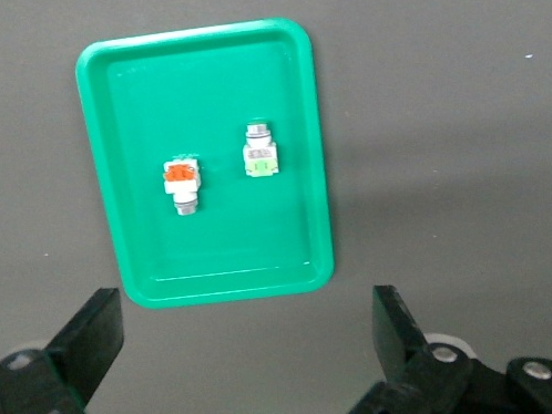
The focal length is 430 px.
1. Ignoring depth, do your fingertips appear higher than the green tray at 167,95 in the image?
No.
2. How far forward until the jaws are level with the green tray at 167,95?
The green tray at 167,95: 13.9 in.
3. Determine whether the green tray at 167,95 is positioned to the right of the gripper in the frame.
no
